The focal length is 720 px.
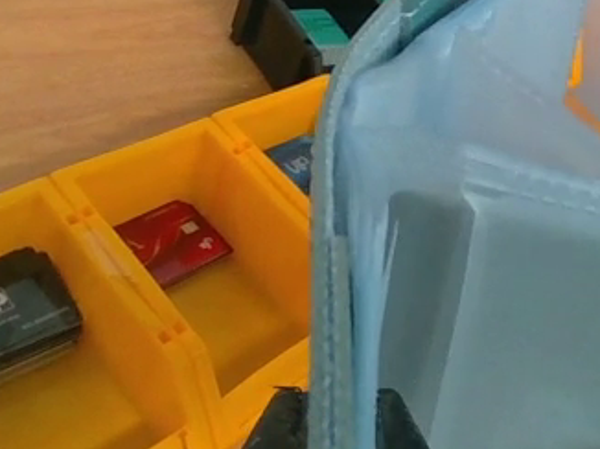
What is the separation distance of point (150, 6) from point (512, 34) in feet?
2.025

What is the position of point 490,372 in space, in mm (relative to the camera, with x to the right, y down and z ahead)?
(25, 20, 96)

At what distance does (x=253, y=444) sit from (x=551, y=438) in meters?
0.048

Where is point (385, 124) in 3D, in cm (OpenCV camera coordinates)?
(1.0, -1.2, 8.2)

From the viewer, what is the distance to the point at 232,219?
0.500 m

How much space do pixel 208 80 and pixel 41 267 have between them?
0.266m

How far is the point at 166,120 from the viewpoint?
1.920 ft

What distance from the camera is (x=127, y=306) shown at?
1.250ft

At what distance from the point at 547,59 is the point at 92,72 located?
528 mm

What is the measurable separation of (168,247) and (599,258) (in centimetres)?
42.9

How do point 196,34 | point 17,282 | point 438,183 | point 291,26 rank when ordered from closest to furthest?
point 438,183 → point 17,282 → point 291,26 → point 196,34

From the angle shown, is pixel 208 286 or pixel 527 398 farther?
pixel 208 286

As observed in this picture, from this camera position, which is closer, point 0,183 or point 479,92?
point 479,92

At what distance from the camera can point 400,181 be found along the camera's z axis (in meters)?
0.077

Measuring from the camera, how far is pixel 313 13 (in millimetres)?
696

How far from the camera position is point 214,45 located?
26.16 inches

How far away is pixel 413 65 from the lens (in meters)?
0.087

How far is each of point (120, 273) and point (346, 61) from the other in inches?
12.92

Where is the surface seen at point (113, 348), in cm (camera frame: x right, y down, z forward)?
(-10.4, 6.9, 41.5)

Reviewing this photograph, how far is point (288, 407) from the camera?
8.6 cm

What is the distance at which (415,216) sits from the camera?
80mm

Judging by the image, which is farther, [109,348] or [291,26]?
[291,26]

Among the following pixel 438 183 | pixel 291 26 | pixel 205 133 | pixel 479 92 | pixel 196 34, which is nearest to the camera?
pixel 438 183
